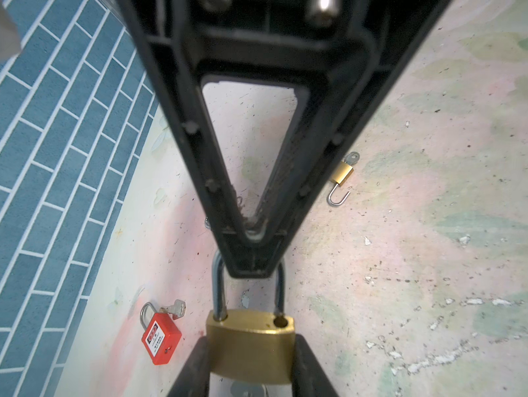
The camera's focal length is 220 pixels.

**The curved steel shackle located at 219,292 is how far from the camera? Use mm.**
Roughly 80 mm.

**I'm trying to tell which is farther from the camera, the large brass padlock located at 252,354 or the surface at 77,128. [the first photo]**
The surface at 77,128 is more distant.

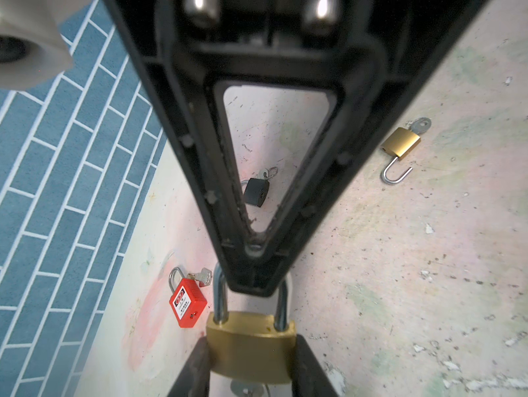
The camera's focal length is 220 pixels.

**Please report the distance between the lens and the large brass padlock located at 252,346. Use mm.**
The camera is 80 mm from the large brass padlock located at 252,346.

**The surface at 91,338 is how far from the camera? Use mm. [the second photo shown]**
Depth: 449 mm.

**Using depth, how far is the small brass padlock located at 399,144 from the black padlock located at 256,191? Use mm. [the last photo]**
Estimated: 151 mm.

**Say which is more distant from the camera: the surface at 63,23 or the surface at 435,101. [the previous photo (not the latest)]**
The surface at 63,23, by depth.

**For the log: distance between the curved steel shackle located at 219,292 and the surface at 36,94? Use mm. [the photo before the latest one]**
Around 598 mm, point to point.

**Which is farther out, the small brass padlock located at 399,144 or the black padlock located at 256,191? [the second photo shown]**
The farther one is the black padlock.

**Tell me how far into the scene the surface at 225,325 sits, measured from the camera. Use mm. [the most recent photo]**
82 mm or so.

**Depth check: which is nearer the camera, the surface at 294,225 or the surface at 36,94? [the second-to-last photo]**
Closer: the surface at 294,225

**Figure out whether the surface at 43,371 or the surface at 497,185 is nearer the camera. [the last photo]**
The surface at 497,185 is closest.

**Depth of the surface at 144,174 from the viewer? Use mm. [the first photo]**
Roughly 502 mm.

